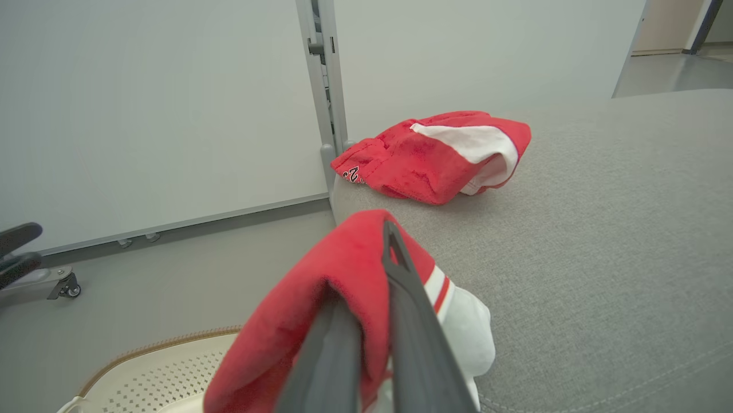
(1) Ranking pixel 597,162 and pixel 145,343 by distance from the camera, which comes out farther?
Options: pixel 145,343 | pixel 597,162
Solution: pixel 145,343
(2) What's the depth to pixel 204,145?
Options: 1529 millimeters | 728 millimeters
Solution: 728 millimeters
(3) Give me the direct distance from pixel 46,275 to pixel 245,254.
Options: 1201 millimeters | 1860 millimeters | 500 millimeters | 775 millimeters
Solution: 500 millimeters
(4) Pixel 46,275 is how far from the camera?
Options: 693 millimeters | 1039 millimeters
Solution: 693 millimeters
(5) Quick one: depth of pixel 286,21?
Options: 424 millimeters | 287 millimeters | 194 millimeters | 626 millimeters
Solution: 626 millimeters
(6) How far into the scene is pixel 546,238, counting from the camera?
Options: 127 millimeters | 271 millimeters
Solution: 271 millimeters
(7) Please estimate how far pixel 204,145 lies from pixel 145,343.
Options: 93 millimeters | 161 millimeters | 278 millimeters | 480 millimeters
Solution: 480 millimeters
